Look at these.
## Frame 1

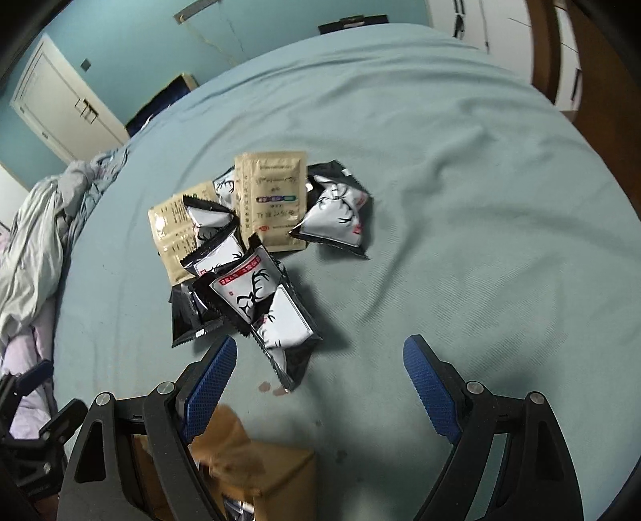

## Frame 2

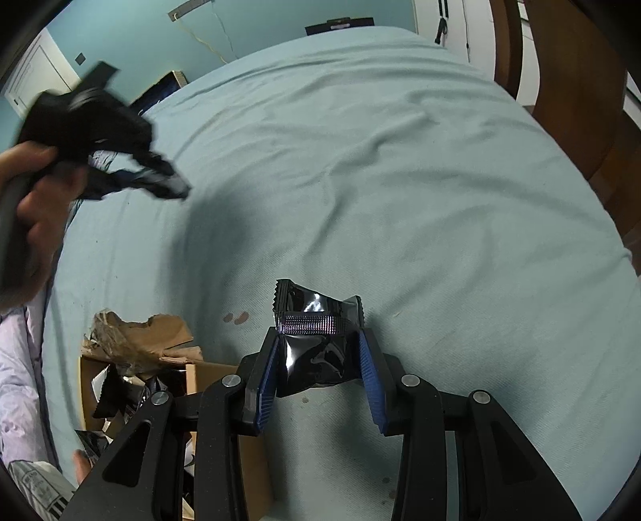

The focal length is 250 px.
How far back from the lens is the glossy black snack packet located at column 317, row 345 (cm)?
10.0
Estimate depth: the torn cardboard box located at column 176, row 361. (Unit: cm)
12.0
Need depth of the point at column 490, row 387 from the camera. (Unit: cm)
12.6
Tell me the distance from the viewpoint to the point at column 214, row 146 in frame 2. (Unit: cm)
31.5
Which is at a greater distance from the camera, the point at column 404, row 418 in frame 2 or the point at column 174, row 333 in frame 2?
point at column 174, row 333 in frame 2
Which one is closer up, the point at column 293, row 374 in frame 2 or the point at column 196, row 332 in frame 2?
point at column 293, row 374 in frame 2
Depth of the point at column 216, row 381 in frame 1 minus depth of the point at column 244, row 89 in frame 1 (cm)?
-31.9
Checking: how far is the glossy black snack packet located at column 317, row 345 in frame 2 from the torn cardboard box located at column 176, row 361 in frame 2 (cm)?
8.7
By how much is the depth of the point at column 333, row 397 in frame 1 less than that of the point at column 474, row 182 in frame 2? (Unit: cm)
4.4
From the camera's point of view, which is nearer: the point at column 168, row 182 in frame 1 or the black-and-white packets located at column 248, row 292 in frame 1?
black-and-white packets located at column 248, row 292 in frame 1
